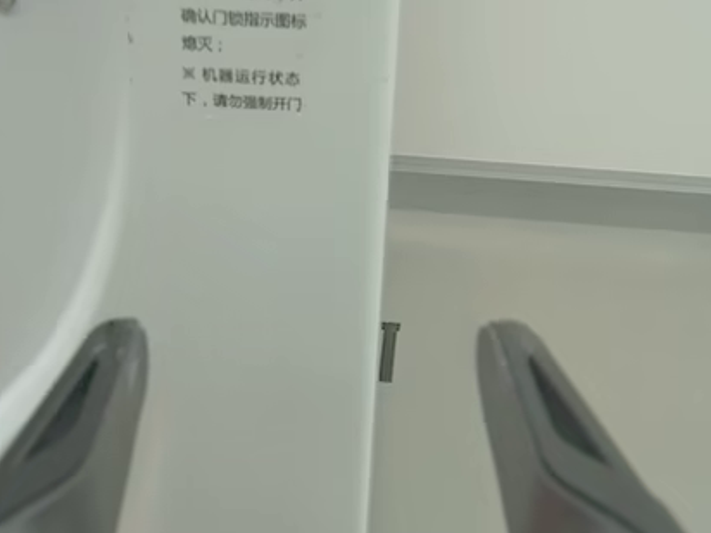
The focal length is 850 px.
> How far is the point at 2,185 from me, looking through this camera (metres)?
approximately 0.218 m
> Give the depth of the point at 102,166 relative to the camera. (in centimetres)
approximately 20.6 cm
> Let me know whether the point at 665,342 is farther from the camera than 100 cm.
no
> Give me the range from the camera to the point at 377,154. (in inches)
approximately 7.6 in
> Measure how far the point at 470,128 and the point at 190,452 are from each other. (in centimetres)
approximately 63.7 cm
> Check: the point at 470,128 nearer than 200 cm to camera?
yes
